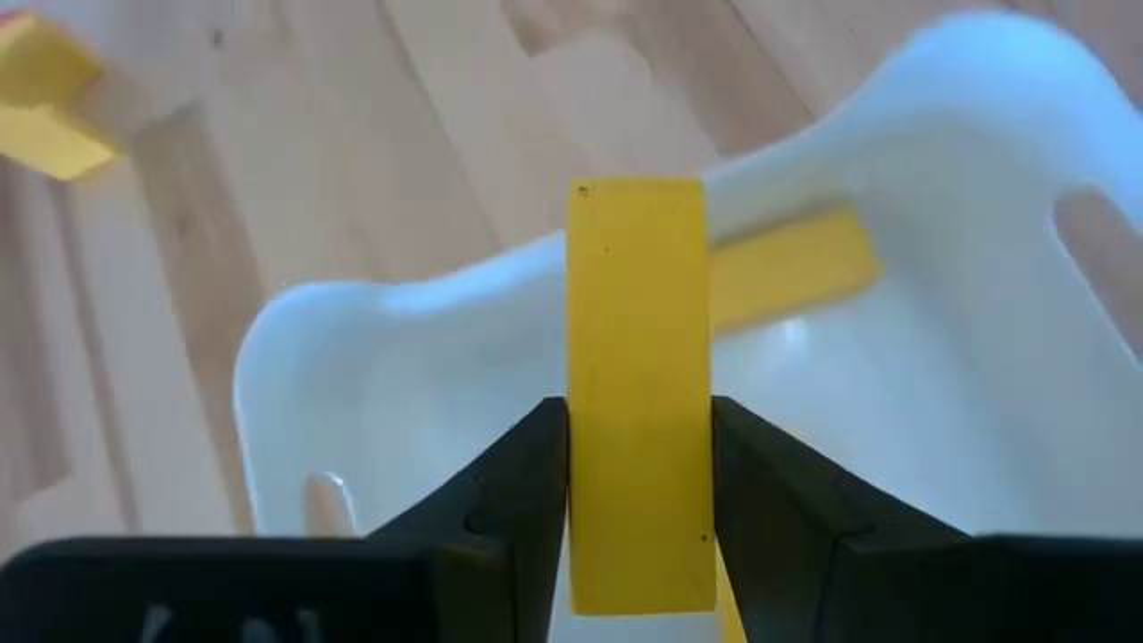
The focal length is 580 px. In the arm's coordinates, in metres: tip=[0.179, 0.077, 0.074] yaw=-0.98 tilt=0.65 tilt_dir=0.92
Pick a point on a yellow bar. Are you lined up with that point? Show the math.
Yellow bar: pixel (638, 383)
Spot straight below the gripper: (633, 422)
Gap right in the image: about 0.003 m
Gap up in the image: about 0.005 m
Image right, in the arm's axes = (cos(yaw), sin(yaw)) = (cos(-0.98), sin(-0.98)) = (0.557, -0.830)
Image up, in the arm's axes = (-sin(yaw), cos(yaw)) = (0.830, 0.557)
Move = gap right * image right + gap up * image up = 0.003 * (0.557, -0.830) + 0.005 * (0.830, 0.557) = (0.006, 0.000) m
New position = tip + move = (0.179, 0.077) + (0.006, 0.000) = (0.185, 0.077) m
Distance to move = sqrt(0.006^2 + 0.000^2) = 0.006 m
Lined up (within 0.02 m)? 0.006 < 0.02, so yes
